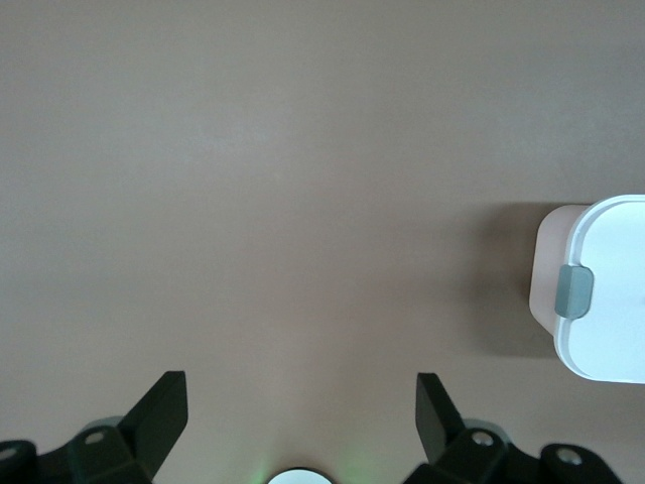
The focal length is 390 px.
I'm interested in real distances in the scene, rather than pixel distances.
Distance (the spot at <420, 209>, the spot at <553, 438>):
467 mm
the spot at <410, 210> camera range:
613 mm
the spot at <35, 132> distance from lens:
614 mm
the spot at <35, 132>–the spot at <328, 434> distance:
696 mm
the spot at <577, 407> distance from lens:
661 mm
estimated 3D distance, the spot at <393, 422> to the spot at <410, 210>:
372 mm
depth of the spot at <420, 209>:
612 mm
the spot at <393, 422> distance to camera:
681 mm
